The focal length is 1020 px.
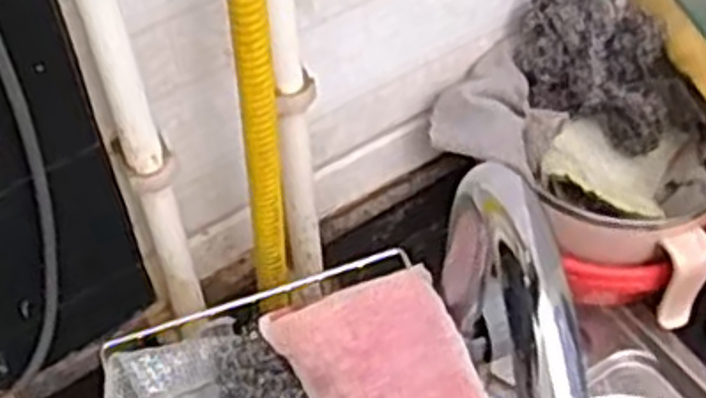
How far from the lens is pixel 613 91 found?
677 millimetres

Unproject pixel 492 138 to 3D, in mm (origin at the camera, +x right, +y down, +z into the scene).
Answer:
(91, -39, 661)

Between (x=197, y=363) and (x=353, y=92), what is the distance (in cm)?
21.2

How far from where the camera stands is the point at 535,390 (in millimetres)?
334

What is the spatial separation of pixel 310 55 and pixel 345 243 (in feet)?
0.61

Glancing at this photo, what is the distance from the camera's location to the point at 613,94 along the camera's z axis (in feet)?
2.22

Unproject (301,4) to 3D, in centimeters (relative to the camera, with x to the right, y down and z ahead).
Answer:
(-2.9, -11.1, 58.2)

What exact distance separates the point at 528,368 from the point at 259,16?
0.702 feet

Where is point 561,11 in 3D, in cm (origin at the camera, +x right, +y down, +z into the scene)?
(13.7, -12.3, 66.9)

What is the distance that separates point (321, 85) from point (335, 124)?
37 mm

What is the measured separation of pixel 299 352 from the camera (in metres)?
0.52

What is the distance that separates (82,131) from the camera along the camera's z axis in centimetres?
54.6

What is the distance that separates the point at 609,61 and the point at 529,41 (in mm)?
54

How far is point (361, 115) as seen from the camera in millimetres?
678

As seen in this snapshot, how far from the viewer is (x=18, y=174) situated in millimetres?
535

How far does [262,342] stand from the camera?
1.760 ft

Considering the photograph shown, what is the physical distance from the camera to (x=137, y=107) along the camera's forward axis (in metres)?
0.52
